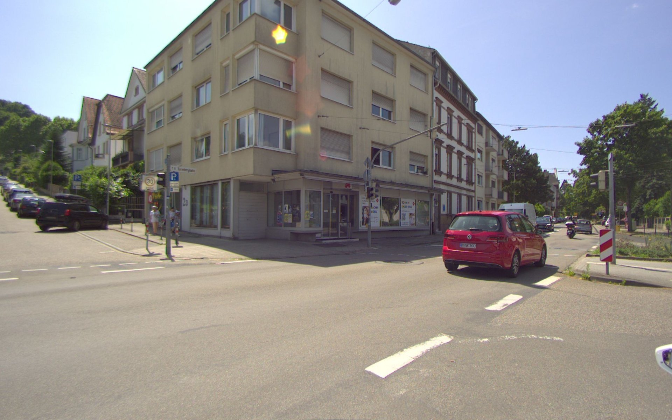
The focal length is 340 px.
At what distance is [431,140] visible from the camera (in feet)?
87.0

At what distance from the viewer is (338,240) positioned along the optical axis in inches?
710

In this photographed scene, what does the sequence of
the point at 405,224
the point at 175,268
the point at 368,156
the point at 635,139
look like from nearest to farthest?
the point at 175,268 → the point at 368,156 → the point at 405,224 → the point at 635,139

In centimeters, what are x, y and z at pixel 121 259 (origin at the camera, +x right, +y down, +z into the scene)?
(-678, 141, 1080)

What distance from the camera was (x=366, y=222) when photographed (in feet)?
56.3

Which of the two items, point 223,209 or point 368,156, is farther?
point 368,156

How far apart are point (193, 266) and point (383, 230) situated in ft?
47.6

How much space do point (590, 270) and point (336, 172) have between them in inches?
498

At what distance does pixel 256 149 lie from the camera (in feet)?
52.0

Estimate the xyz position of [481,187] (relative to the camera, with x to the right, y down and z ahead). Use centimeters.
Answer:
(1680, -283, 4046)

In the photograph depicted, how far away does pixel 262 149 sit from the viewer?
53.0ft

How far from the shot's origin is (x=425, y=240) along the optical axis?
2028 centimetres

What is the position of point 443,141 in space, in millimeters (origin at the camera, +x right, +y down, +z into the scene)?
(8824, -5732, 29091)

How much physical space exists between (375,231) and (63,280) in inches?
647

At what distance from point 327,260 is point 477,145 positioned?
3413 centimetres

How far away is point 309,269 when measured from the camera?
891 cm

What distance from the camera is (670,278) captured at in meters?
8.06

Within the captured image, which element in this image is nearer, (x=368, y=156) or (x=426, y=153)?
(x=368, y=156)

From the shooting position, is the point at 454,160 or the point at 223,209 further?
the point at 454,160

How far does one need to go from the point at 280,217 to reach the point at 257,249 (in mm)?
3858

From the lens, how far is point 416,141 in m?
24.8

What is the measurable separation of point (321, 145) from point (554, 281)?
1320 cm

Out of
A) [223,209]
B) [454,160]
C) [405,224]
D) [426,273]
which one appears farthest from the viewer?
[454,160]
